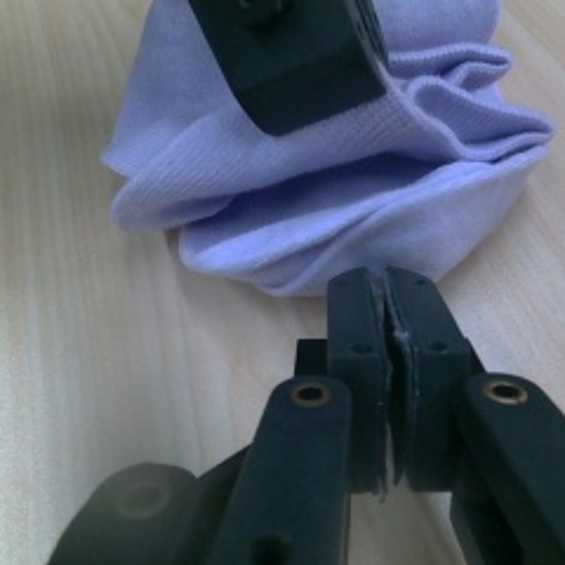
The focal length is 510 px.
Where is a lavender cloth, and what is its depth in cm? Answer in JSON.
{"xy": [382, 189], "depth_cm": 9.6}
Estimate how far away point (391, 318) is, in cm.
8.1
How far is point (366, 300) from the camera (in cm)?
8.4
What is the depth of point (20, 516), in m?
0.101
